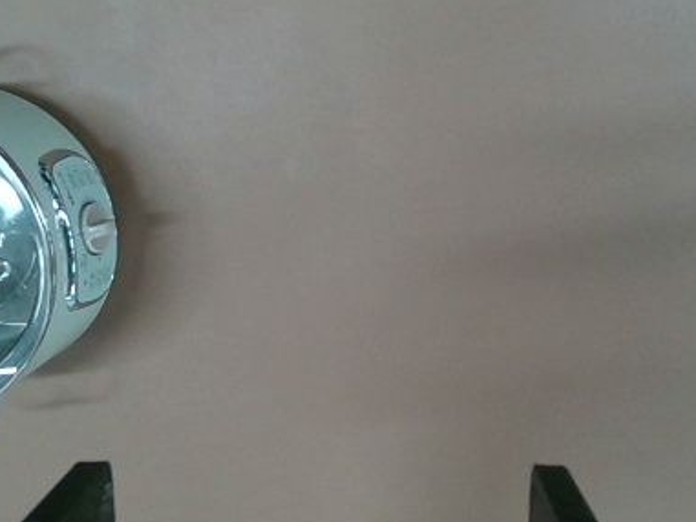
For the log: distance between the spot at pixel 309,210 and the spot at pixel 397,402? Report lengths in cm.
approx. 19.4 centimetres
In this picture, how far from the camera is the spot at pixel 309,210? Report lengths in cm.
approx. 61.9 centimetres
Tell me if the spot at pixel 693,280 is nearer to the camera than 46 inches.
yes
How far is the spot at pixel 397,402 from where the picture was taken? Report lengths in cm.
approx. 65.5 centimetres
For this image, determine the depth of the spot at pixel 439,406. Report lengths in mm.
approx. 654 millimetres
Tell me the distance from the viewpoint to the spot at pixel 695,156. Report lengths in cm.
approx. 59.0 centimetres
